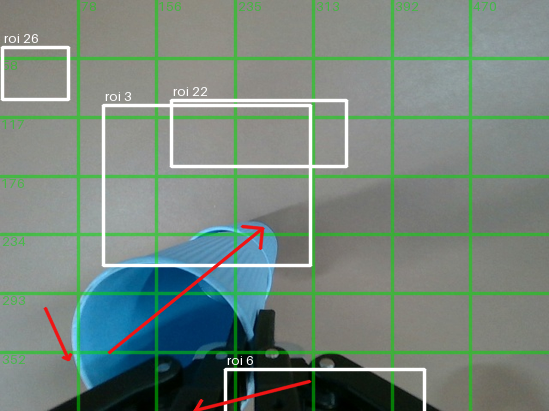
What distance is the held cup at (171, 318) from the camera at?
Maybe 7.9 in.
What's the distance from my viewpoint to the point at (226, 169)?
About 14.9 in from the camera.
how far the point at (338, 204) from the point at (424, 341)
Somewhere around 7.1 in.
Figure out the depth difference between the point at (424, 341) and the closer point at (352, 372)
Looks like 10.4 in.
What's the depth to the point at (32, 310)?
17.9 in, roughly.
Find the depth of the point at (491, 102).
I'd estimate 12.7 in.
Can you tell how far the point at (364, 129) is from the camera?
Estimated at 13.7 in.
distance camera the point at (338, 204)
That's 14.4 in.
